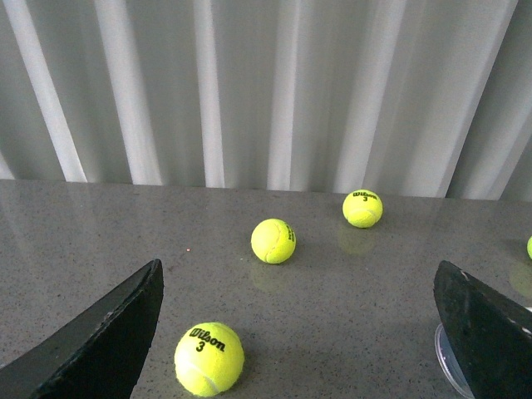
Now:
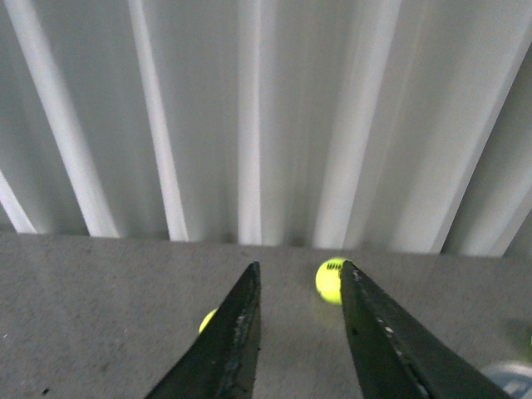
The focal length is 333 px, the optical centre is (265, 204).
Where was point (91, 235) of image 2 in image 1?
[135, 183]
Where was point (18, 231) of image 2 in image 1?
[68, 180]
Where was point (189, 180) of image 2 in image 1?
[228, 128]
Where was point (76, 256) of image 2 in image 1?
[127, 197]
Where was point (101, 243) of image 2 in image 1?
[147, 188]
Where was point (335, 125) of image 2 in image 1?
[357, 76]
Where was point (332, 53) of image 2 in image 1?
[357, 12]
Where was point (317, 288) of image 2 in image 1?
[345, 215]
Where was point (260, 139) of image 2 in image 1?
[294, 88]
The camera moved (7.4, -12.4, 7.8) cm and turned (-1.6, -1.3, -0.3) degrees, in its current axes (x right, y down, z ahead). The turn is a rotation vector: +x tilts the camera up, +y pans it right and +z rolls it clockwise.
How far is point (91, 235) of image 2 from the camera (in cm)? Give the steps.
In image 1: (135, 183)
Lens distortion: small
Corrected for the turn = (135, 183) rotated by (1.6, 1.3, 0.3) degrees = (143, 173)
Parallax in y = 173 − 235 = -62 px
Pixels from centre = 173 − 204 = -31 px
Depth = (focal length × move down − pixels from centre × move ahead) / parallax = (333 × (-12.4) − (-31) × 7.8) / (-62) = (-4129.2 − (-241.8)) / (-62) = -3887.4 / (-62) = 62.7 cm
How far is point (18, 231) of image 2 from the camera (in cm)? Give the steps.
In image 1: (68, 180)
Lens distortion: small
Corrected for the turn = (68, 180) rotated by (1.6, 1.3, 0.3) degrees = (78, 170)
Parallax in y = 170 − 231 = -61 px
Pixels from centre = 170 − 204 = -34 px
Depth = (focal length × move down − pixels from centre × move ahead) / parallax = (333 × (-12.4) − (-34) × 7.8) / (-61) = (-4129.2 − (-265.2)) / (-61) = -3864 / (-61) = 63.3 cm
